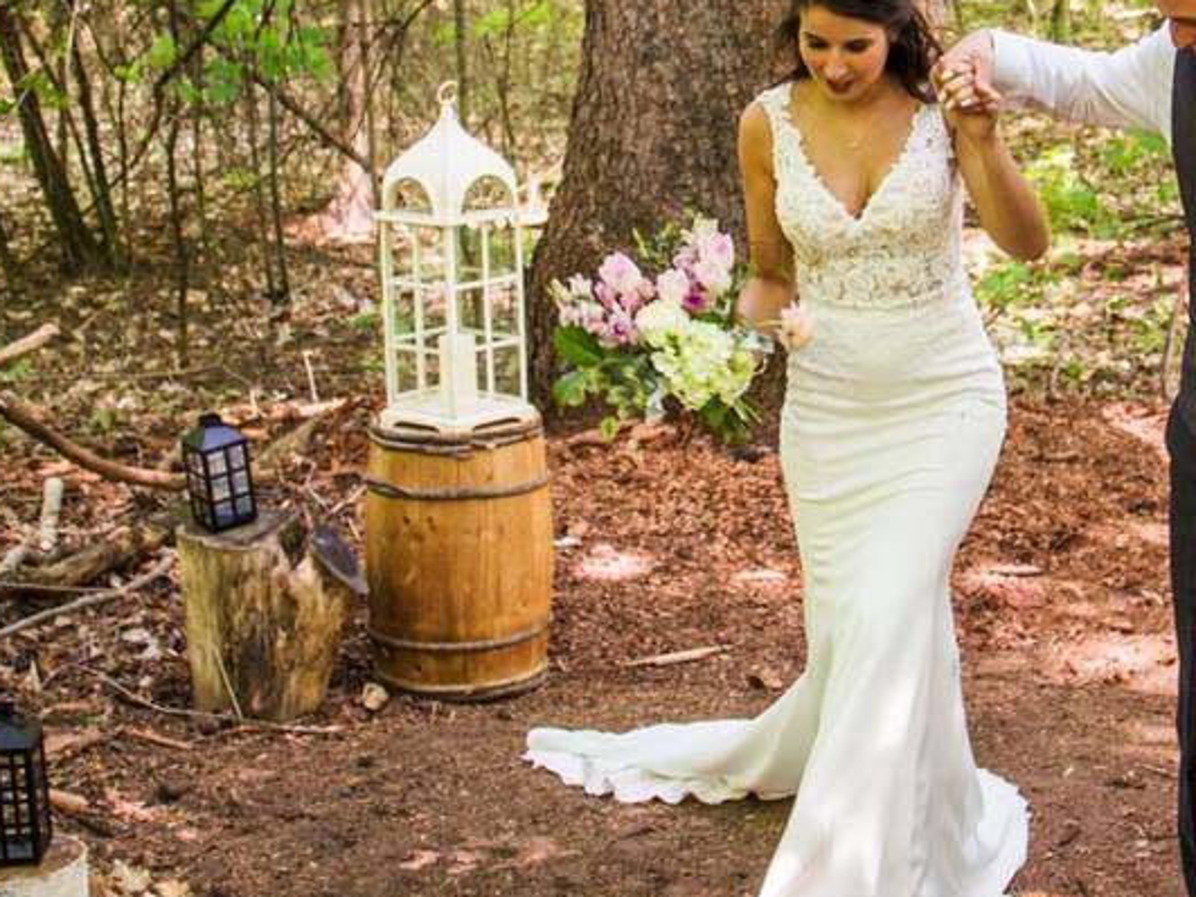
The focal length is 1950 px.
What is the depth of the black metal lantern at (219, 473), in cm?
548.0
